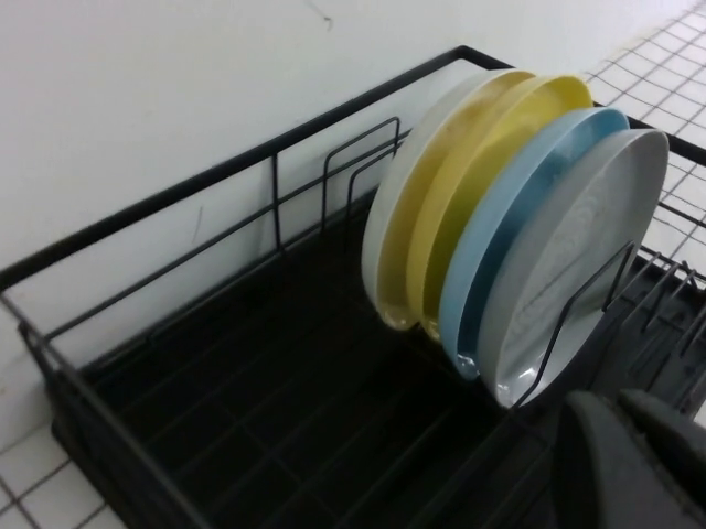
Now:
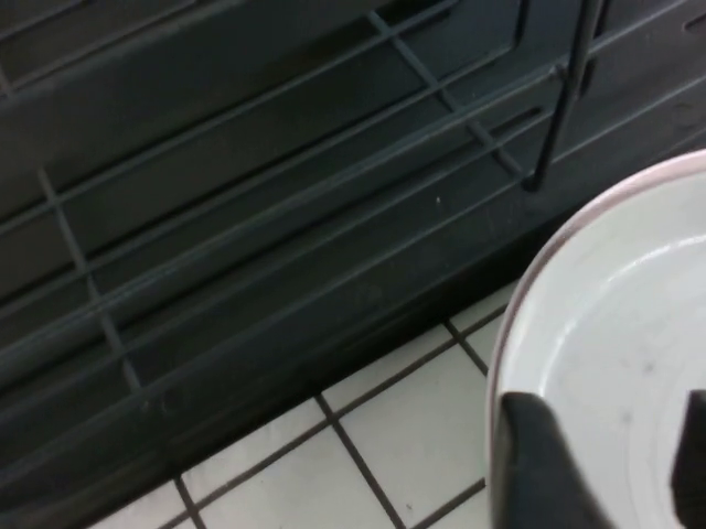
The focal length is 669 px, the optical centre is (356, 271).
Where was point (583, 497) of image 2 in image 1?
on the gripper
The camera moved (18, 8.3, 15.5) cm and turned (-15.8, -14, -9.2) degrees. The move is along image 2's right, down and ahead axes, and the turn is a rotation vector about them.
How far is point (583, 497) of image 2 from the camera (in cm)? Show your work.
Match in image 1: it moves with the camera, so can't triangulate
Depth by eye ~ 8.0 cm
